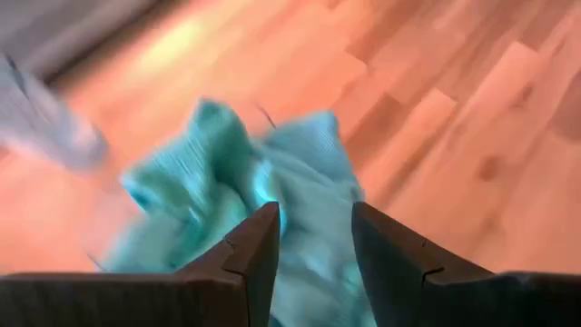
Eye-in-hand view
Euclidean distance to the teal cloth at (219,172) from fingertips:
12.6 centimeters.
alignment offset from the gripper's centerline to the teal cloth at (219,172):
Left: 6.5 centimeters / down: 2.3 centimeters.
